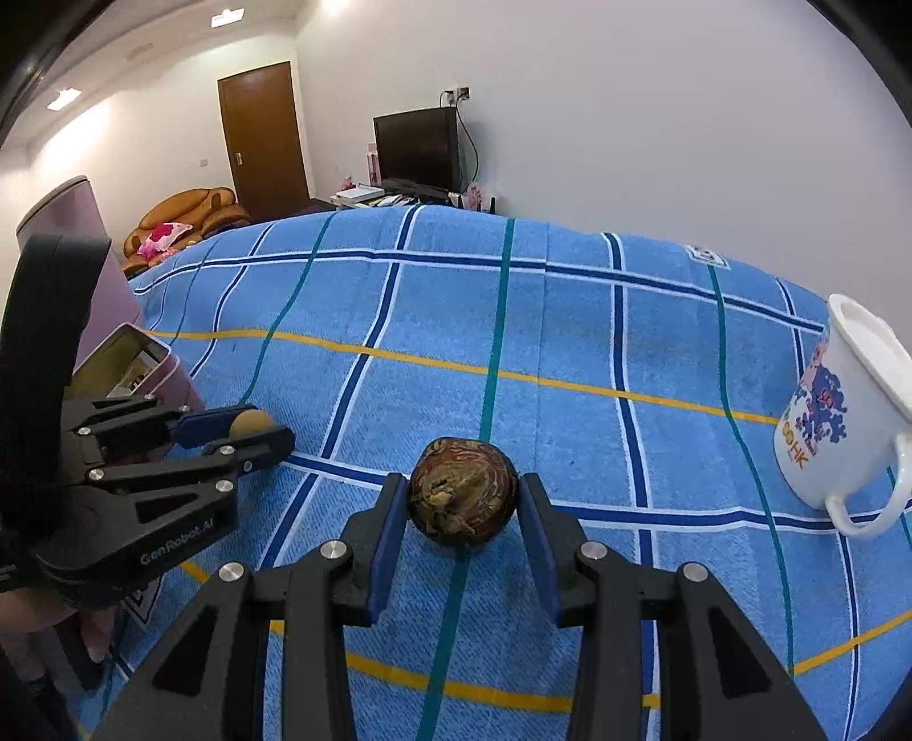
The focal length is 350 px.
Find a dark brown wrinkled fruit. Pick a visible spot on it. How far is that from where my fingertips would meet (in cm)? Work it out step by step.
Where the fingertips would meet: pixel (463, 489), depth ~ 12.9 cm
Dark brown wrinkled fruit: pixel (463, 492), depth ~ 10.9 cm
Ahead = object depth - fingertip depth = 10.9 - 12.9 = -2.0 cm
Right of the fingertips ~ 0.0 cm
Down from the fingertips ~ -0.5 cm
Total distance = sqrt(ahead**2 + right**2 + down**2) = sqrt((-2.0)**2 + 0.0**2 + (-0.5)**2) = 2.1 cm
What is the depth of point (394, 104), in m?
1.599
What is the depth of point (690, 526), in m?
0.121
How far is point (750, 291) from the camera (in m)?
0.181
